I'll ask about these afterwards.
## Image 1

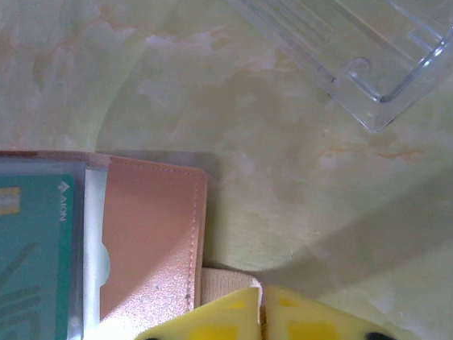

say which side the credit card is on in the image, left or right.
Left
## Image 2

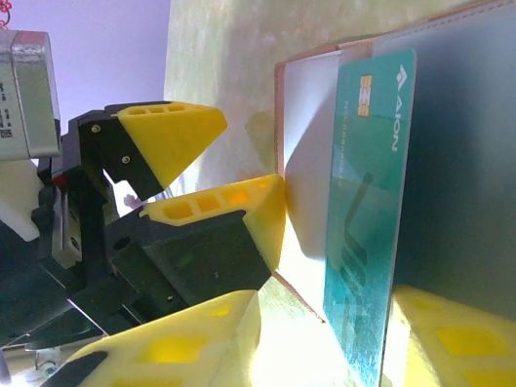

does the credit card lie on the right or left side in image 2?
Right
